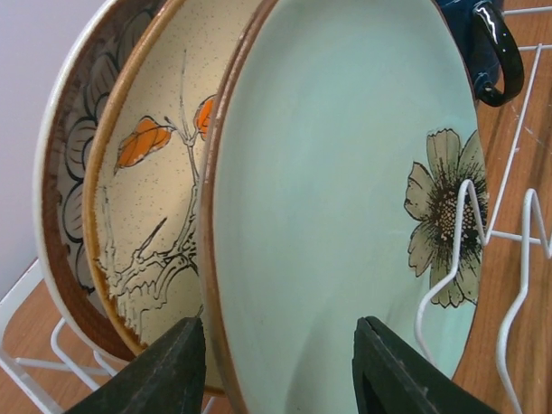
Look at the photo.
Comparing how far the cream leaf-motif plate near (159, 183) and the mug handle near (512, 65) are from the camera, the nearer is the cream leaf-motif plate.
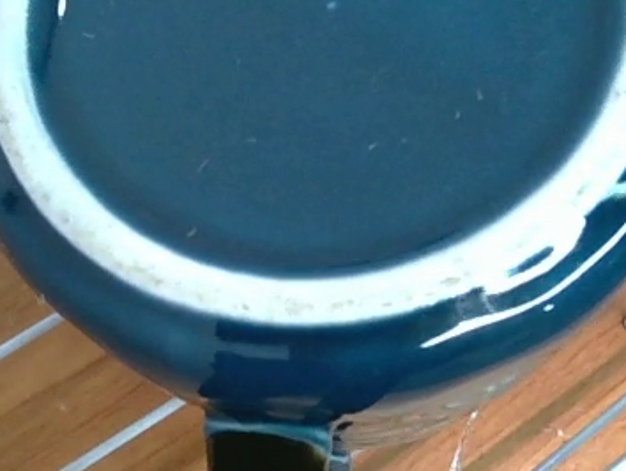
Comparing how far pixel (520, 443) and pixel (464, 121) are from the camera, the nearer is pixel (464, 121).
